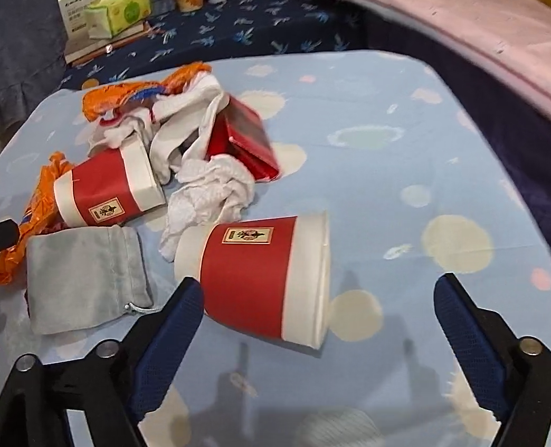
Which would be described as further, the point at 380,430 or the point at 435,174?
the point at 435,174

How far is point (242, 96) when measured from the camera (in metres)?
0.348

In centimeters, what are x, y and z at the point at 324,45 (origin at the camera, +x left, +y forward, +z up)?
(-10.4, 67.0, 41.1)

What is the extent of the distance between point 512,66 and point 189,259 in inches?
17.21

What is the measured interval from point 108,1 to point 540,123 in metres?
0.903

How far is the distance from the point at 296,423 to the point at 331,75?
36.2cm

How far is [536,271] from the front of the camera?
178 mm

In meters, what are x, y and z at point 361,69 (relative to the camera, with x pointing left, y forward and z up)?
(-0.106, 0.371, 0.195)

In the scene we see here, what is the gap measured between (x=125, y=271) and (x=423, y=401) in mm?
205

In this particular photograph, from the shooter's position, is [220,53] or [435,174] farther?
[220,53]

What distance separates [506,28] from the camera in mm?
405

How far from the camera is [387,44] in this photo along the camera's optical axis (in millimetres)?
666

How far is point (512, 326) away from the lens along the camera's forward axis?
0.160m

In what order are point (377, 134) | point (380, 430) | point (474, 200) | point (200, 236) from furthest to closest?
point (377, 134), point (474, 200), point (200, 236), point (380, 430)

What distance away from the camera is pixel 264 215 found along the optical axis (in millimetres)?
240

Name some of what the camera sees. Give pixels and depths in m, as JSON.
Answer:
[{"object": "red packet", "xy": [248, 141], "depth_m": 0.249}, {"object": "pink ledge", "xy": [528, 52], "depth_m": 0.309}, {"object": "grey pouch", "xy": [85, 277], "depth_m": 0.201}]

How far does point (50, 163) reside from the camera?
1.085 ft

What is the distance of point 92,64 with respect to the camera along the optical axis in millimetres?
589
